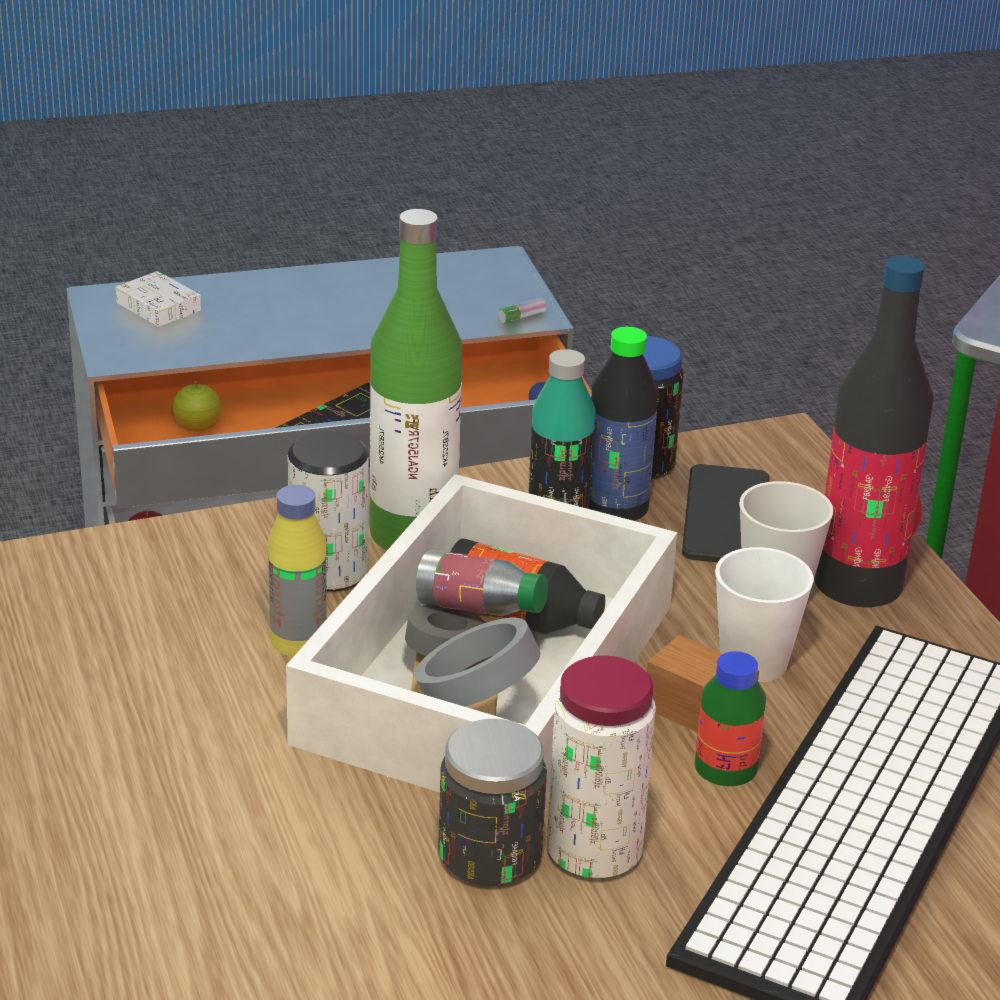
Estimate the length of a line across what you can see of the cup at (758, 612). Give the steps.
Real span ≈ 6.7 cm
Opposite edges: (717, 600), (799, 625)
Span in the image = √((799 − 717)² + (625 − 600)²) = 86 px
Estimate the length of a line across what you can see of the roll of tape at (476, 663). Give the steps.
Real span ≈ 9.1 cm
Opposite edges: (422, 691), (532, 636)
Span in the image = √((532 − 422)² + (691 − 636)²) = 123 px
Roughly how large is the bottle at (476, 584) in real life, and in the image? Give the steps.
Real span ≈ 10.2 cm
Opposite edges: (417, 576), (546, 594)
Span in the image = √((546 − 417)² + (594 − 576)²) = 130 px
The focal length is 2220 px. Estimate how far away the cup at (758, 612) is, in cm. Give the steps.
Depth = focal length × real span ÷ span in the image = 2220 × 6.7 ÷ 86 = 173.0 cm
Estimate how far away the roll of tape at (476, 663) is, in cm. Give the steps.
Depth = focal length × real span ÷ span in the image = 2220 × 9.1 ÷ 123 = 164.2 cm
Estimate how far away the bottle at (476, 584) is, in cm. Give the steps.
Depth = focal length × real span ÷ span in the image = 2220 × 10.2 ÷ 130 = 174.2 cm
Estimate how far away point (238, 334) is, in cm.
306.9
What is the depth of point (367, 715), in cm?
163.3
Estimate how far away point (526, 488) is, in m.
2.002
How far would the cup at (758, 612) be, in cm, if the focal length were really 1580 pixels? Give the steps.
Depth = focal length × real span ÷ span in the image = 1580 × 6.7 ÷ 86 = 123.1 cm
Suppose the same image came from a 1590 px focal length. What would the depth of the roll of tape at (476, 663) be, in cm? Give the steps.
Depth = focal length × real span ÷ span in the image = 1590 × 9.1 ÷ 123 = 117.6 cm
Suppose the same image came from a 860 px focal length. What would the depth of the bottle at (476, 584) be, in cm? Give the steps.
Depth = focal length × real span ÷ span in the image = 860 × 10.2 ÷ 130 = 67.5 cm
